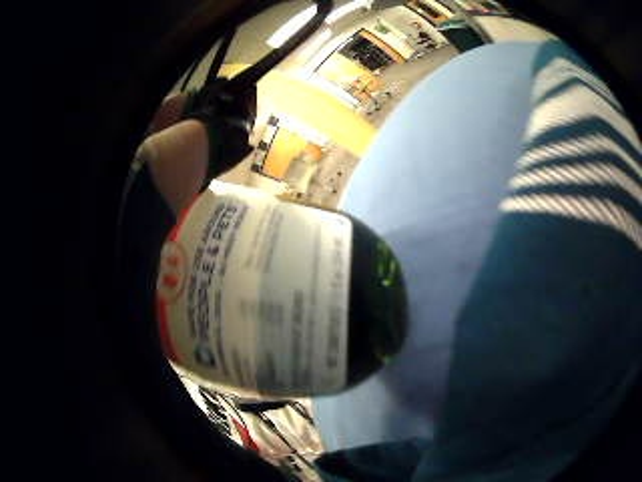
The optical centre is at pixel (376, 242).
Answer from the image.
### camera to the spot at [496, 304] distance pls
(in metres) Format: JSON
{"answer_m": 0.050}

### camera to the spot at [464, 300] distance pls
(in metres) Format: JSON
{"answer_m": 0.061}

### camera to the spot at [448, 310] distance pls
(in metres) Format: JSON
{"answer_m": 0.065}

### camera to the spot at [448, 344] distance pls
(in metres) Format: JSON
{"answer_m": 0.059}

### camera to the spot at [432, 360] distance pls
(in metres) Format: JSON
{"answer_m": 0.061}

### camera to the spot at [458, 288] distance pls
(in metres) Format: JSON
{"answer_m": 0.064}

